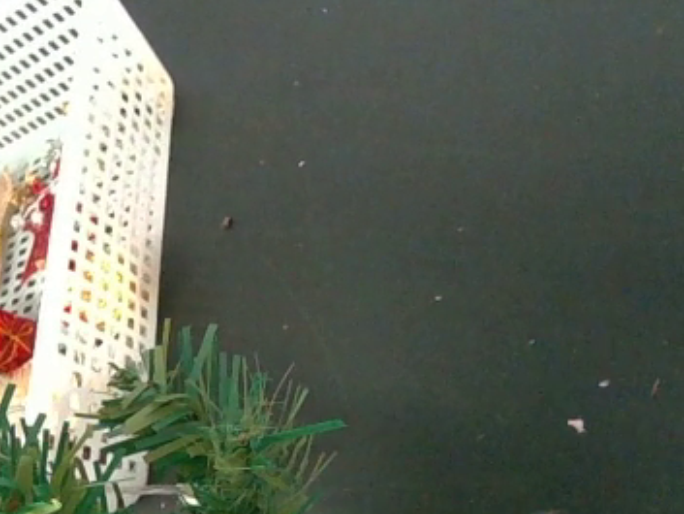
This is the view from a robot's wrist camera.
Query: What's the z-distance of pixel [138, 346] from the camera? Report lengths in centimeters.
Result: roughly 39.9 centimeters
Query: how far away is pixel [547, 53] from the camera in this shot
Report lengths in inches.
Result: roughly 14.0 inches
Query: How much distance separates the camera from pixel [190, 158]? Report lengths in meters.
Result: roughly 0.465 meters
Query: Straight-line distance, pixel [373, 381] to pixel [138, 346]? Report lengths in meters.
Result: roughly 0.136 meters
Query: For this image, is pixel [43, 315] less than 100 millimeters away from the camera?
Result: no
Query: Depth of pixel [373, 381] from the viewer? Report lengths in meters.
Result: roughly 0.342 meters
